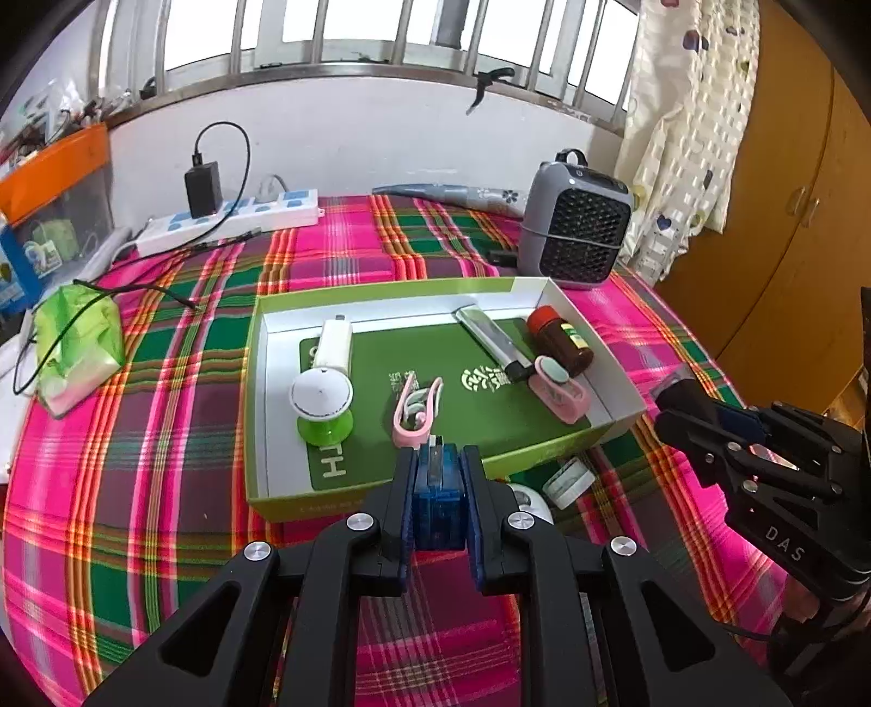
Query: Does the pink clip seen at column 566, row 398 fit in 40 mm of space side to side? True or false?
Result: true
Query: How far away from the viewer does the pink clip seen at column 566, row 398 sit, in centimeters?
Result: 21
